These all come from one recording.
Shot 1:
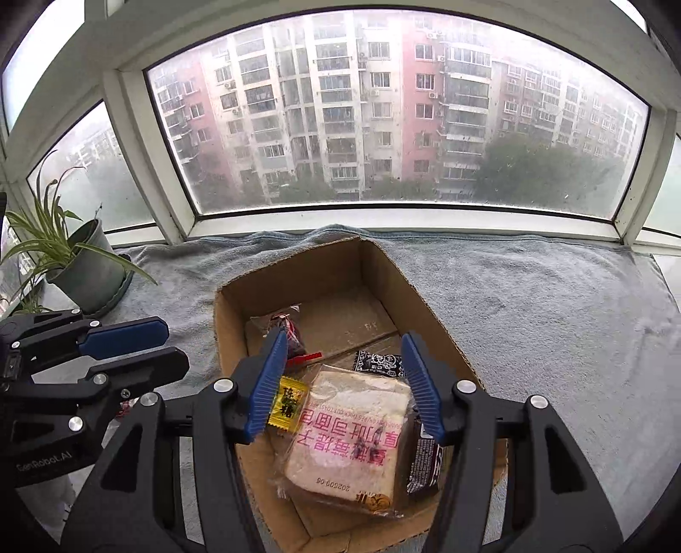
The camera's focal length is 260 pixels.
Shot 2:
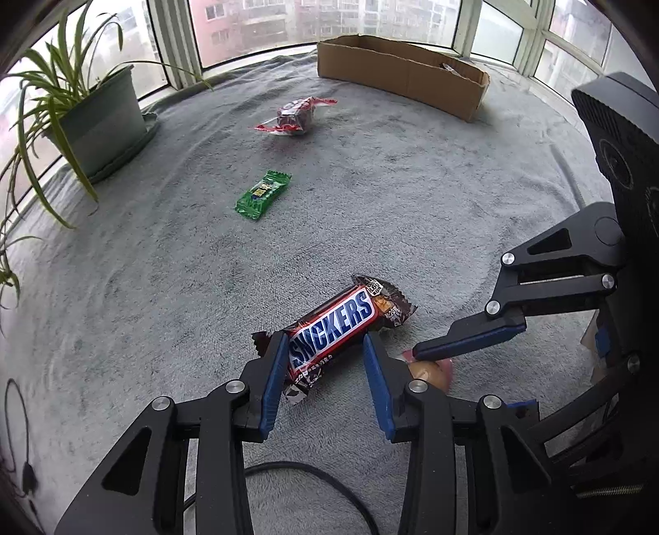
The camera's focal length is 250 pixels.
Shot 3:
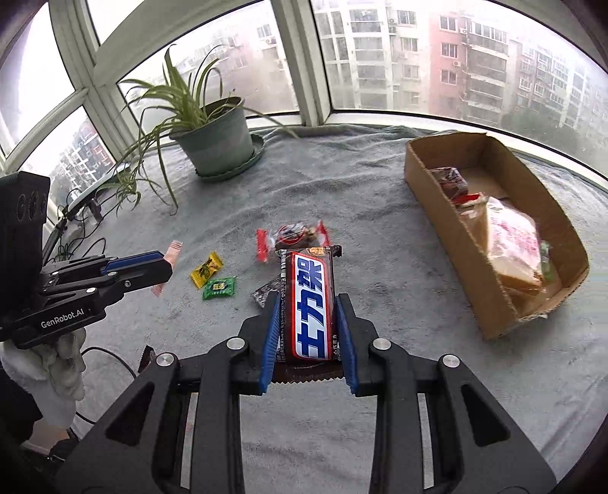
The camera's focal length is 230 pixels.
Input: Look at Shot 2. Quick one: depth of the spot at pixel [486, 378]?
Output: The camera sees the spot at pixel [486, 378] at a depth of 119mm.
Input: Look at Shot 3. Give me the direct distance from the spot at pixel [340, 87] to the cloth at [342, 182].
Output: The actual distance between the spot at pixel [340, 87] and the cloth at [342, 182] is close to 235mm.
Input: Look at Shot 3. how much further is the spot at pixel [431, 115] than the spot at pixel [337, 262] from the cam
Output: Compared with the spot at pixel [337, 262], the spot at pixel [431, 115] is farther from the lens by 117mm.
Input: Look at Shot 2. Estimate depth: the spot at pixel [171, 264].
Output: From where the picture was taken, the spot at pixel [171, 264] is about 156mm away.
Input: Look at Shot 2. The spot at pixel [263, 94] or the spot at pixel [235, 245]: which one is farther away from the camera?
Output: Between the spot at pixel [263, 94] and the spot at pixel [235, 245], the object deeper in the scene is the spot at pixel [263, 94].
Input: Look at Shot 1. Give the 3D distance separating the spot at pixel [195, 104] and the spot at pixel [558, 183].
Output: The actual distance between the spot at pixel [195, 104] and the spot at pixel [558, 183] is close to 559mm.
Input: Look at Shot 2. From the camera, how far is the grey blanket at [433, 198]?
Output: The grey blanket at [433, 198] has a depth from the camera of 184mm.
